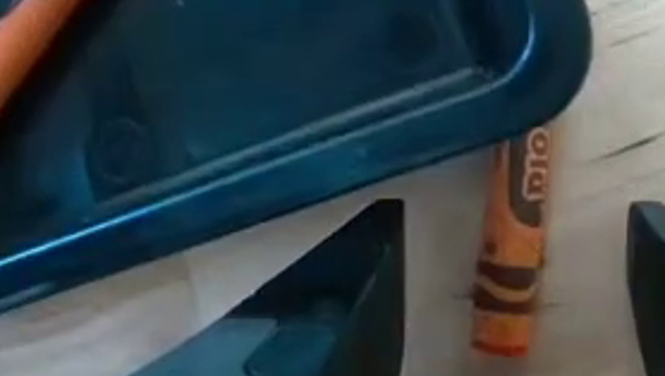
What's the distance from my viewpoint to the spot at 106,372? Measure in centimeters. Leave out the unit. 13.9
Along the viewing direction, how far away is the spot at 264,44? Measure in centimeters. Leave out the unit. 12.7
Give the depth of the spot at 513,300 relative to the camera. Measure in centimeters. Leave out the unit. 10.9
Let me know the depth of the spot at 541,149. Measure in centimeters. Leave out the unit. 10.8
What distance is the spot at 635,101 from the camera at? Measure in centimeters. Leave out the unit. 10.8
